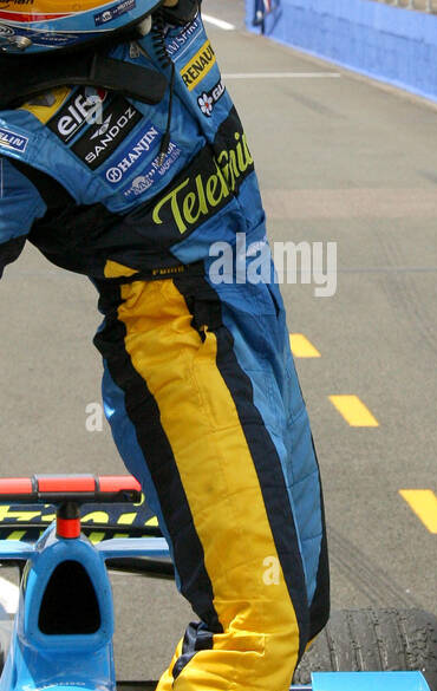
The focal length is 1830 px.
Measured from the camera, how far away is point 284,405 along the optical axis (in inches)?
123

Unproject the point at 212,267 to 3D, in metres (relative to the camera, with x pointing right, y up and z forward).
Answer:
(-0.01, 0.13, 3.06)

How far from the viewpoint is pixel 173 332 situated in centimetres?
299

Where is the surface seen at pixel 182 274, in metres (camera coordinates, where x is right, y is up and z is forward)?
(-0.06, 0.12, 3.02)

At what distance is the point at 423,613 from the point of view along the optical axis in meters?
4.38

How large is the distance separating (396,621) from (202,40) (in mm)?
1702

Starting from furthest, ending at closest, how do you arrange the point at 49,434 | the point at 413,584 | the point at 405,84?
1. the point at 405,84
2. the point at 49,434
3. the point at 413,584

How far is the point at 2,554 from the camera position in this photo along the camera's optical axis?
3.90 m

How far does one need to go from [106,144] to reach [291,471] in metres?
0.64

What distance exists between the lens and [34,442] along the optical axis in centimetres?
787

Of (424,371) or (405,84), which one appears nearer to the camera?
(424,371)

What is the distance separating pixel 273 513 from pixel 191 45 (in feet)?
2.69

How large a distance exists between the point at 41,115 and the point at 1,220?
184 millimetres

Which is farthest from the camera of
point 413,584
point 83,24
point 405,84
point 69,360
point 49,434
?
point 405,84

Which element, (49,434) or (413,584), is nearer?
(413,584)

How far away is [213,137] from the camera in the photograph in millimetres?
3122

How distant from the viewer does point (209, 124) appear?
311 centimetres

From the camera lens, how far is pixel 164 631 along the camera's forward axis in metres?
5.74

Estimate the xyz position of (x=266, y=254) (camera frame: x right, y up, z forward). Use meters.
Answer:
(0.08, 0.16, 3.16)

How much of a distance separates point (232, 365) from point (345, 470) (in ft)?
15.1

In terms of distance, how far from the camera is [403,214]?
558 inches

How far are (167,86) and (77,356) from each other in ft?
21.7
